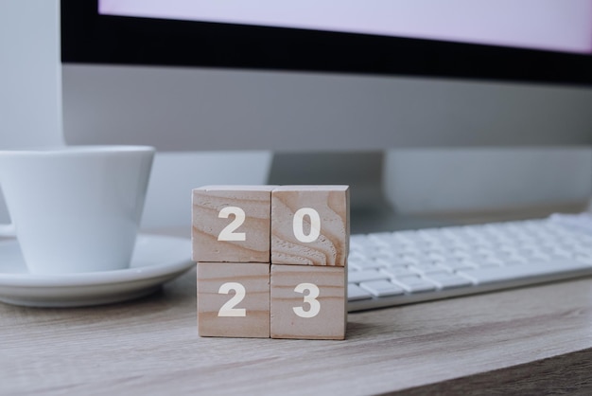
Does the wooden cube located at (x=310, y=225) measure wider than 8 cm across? Nope
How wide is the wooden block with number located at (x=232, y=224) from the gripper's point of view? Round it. Roughly 4 cm.
